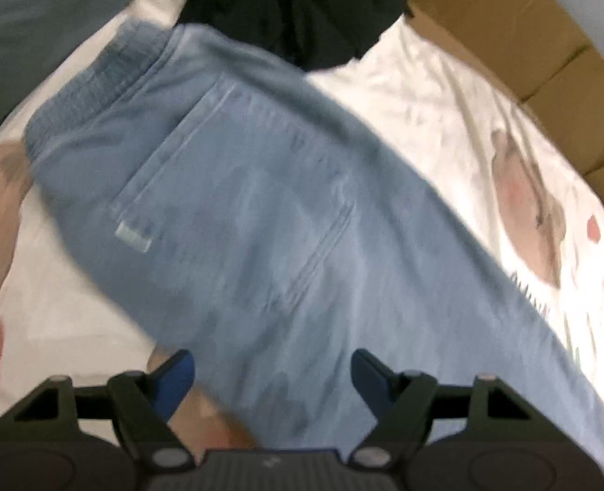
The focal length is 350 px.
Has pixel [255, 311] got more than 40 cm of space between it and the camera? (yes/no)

no

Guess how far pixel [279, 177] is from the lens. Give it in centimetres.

Around 27.7 cm.

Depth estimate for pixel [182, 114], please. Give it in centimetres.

Looks like 24.7 cm.

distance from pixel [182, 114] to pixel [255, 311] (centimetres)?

Just about 16.3 cm.

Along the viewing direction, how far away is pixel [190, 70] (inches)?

Close to 9.7 in.

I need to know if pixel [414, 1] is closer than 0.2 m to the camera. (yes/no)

no

